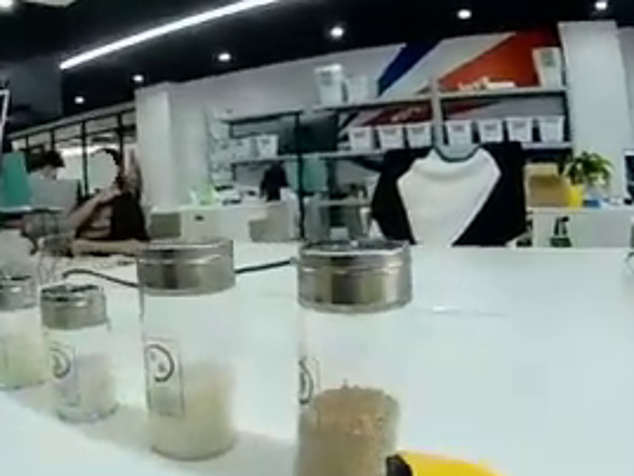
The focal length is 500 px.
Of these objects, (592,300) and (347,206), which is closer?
(592,300)

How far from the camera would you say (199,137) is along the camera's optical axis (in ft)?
19.949

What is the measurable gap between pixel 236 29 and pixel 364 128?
6.145 ft

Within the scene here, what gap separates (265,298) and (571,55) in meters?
5.133

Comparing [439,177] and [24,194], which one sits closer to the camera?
[439,177]

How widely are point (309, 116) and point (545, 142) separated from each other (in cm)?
242.3

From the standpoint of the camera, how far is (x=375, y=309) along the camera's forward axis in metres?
0.215

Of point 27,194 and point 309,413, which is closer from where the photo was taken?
point 309,413

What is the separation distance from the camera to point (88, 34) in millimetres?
4696

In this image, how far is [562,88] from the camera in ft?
14.733

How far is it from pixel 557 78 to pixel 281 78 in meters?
3.298

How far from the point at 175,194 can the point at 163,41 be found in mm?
1881

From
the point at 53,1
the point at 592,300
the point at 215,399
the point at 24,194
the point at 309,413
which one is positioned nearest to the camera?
the point at 309,413

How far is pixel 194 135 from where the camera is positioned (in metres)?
6.075

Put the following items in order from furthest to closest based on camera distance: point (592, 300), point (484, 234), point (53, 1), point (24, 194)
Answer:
point (53, 1) → point (24, 194) → point (484, 234) → point (592, 300)

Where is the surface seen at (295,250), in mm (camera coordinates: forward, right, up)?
(1169, -50, -30)

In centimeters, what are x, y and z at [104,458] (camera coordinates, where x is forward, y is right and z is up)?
(25.2, -11.7, -13.1)

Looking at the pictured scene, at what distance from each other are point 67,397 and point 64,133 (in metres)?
6.114

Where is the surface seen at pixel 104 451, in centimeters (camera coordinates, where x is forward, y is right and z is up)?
(26.0, -12.1, -13.1)

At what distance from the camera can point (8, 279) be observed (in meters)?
0.342

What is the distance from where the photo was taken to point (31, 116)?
1.895 meters

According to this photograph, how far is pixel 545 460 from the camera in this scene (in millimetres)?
249

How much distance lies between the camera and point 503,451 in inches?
10.46
